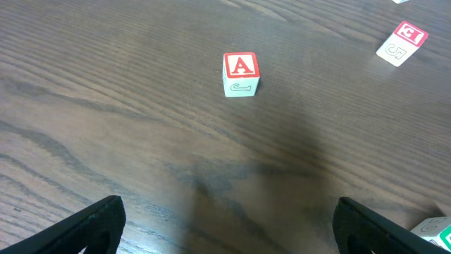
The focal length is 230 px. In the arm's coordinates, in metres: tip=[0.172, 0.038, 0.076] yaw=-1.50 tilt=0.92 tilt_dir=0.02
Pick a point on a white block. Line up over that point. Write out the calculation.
White block: pixel (240, 65)
Going straight down, the gripper lands at: (218, 223)
Error right in the picture ≈ 0.016 m
Error up in the picture ≈ 0.129 m
Picture right, in the arm's axes = (cos(yaw), sin(yaw)) = (cos(-1.50), sin(-1.50)) = (0.071, -0.997)
Picture up, in the arm's axes = (-sin(yaw), cos(yaw)) = (0.997, 0.071)
Move = error right × picture right + error up × picture up = 0.016 × (0.071, -0.997) + 0.129 × (0.997, 0.071) = (0.130, -0.007) m
Goal = tip + move = (0.172, 0.038) + (0.130, -0.007) = (0.302, 0.031) m
Distance to move = √(0.130² + (-0.007)²) = 0.130 m
Lined up before the move (within 0.02 m)? 0.130 ≥ 0.02, so no
